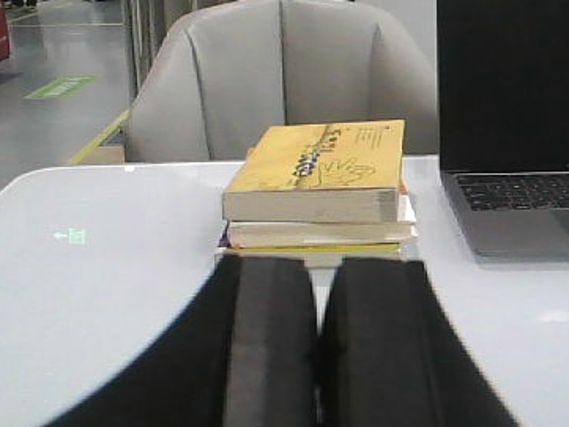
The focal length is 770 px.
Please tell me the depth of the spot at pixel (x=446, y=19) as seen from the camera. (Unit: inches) The camera is 31.2 in from the spot at pixel (x=446, y=19).
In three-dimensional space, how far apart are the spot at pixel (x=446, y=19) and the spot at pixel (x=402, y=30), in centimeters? The distance is about 39.2 cm.
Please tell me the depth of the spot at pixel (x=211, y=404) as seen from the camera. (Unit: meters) The camera is 0.081 m from the spot at pixel (x=211, y=404).
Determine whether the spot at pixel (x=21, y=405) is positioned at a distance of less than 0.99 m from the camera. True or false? true
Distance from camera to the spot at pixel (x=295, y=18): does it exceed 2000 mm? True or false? false
